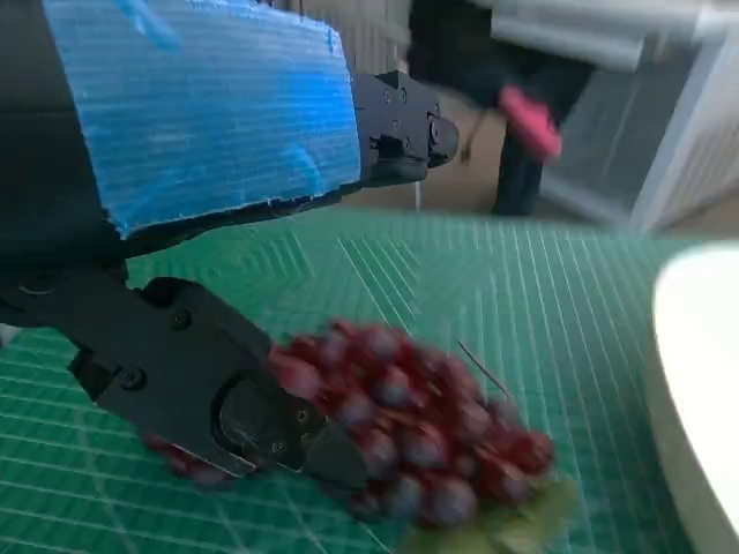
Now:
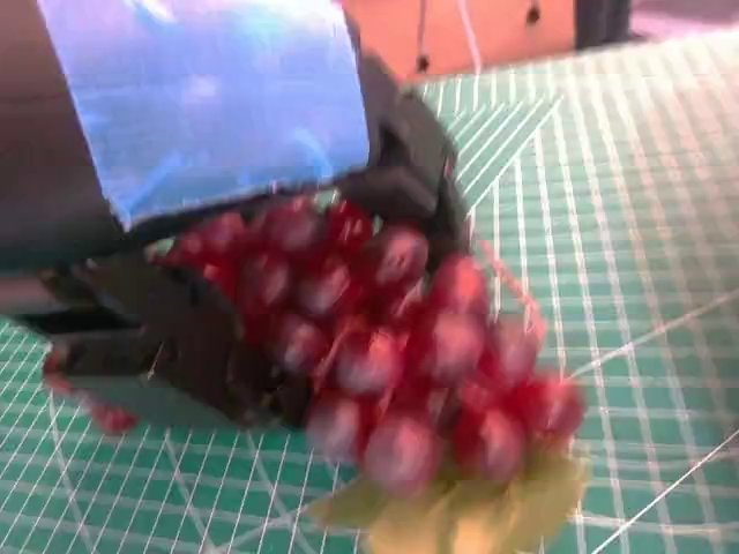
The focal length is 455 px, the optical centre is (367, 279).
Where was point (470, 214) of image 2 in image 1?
[445, 320]
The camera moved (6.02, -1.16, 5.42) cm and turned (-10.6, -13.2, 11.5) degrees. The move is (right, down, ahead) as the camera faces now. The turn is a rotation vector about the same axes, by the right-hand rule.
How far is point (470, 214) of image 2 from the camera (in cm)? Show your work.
Same point in image 1: (445, 320)
Lens distortion: small
Corrected for the turn = (445, 320) rotated by (10.6, 13.2, -11.5) degrees = (558, 207)
Parallax in x = 558 - 470 = 88 px
Pixels from centre = 558 - 367 = 191 px
Depth = (focal length · move right - pixels from centre · move ahead) / parallax = (455 · 6.02 - 191 · 5.42) / 88 = (2739.1 - 1035.22) / 88 = 1703.88 / 88 = 19.4 cm
